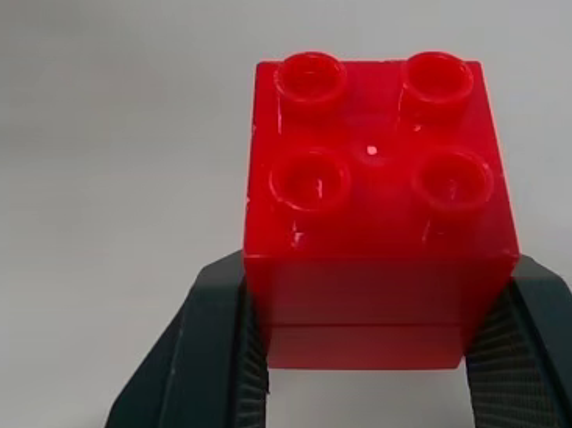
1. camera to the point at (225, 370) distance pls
Roughly 66 mm.
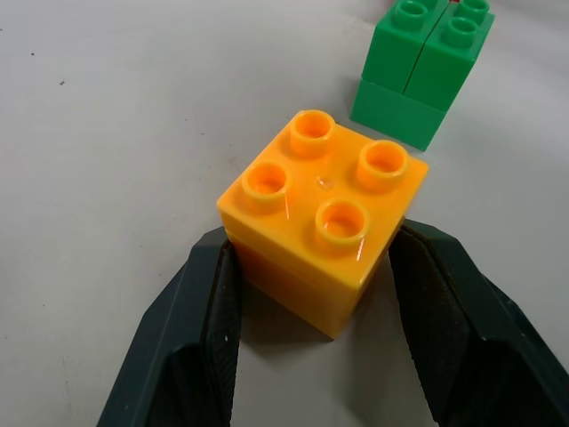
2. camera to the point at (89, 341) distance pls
Roughly 84 mm.
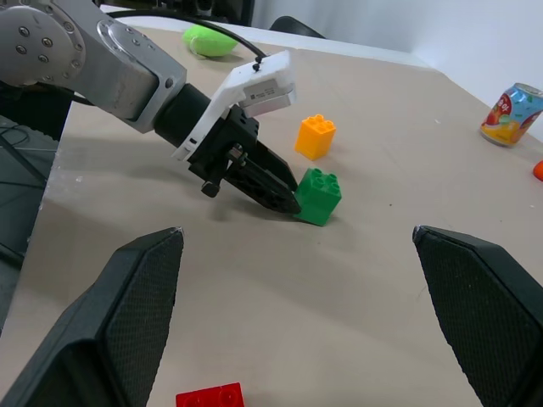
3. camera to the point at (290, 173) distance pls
Roughly 306 mm.
